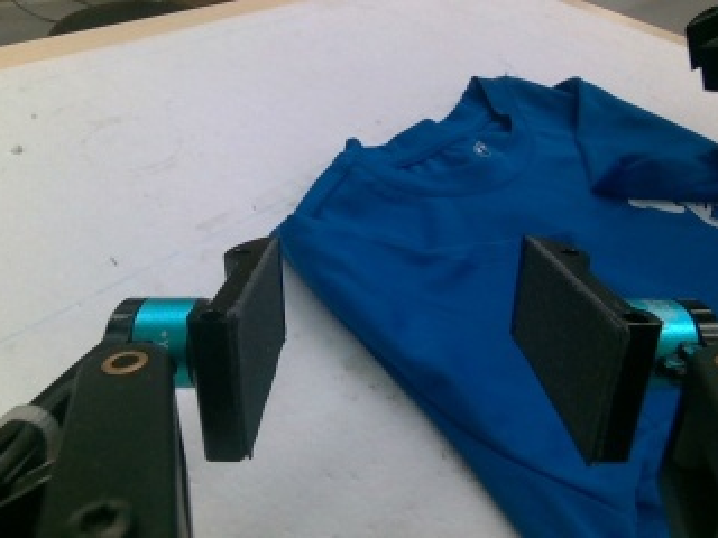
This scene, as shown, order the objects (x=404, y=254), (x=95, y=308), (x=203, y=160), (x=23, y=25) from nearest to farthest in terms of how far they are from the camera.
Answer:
(x=95, y=308) → (x=404, y=254) → (x=203, y=160) → (x=23, y=25)

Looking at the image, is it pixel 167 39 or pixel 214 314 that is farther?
pixel 167 39

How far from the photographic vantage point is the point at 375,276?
0.654ft

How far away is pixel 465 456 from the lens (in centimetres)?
15.6

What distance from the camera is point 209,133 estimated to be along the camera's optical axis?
0.27 metres

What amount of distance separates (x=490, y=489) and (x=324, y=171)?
17.3 cm

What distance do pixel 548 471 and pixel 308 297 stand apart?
0.347ft

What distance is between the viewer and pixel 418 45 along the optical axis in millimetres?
389

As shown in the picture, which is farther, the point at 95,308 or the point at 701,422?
the point at 95,308

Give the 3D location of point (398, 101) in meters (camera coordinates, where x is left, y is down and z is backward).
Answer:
(-0.026, -0.110, -0.321)

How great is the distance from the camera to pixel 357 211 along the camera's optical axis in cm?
23.2

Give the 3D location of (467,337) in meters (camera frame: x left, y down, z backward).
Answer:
(-0.042, 0.026, -0.189)

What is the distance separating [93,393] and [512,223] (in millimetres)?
213

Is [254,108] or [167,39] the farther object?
[167,39]

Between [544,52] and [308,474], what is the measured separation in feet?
1.30

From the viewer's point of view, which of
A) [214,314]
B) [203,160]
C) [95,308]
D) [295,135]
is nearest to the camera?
[214,314]

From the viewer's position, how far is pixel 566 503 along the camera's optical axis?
14.5cm

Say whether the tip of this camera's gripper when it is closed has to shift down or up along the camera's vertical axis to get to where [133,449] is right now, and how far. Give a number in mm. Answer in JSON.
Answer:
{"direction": "down", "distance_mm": 18}

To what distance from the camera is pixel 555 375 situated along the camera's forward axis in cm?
9.1

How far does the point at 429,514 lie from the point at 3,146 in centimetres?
26.4

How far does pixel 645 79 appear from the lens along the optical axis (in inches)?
15.50

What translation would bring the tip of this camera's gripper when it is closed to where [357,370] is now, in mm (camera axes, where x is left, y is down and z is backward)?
(10, 35, -65)

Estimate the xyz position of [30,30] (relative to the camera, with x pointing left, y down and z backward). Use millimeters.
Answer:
(1147, -835, -1681)

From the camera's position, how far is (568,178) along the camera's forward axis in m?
0.27

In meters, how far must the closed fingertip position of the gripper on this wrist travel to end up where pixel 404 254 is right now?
0.10

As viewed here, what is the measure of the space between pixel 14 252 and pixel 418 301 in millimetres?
167

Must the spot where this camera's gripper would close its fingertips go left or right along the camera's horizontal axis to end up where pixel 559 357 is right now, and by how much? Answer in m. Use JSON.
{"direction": "right", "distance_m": 0.028}
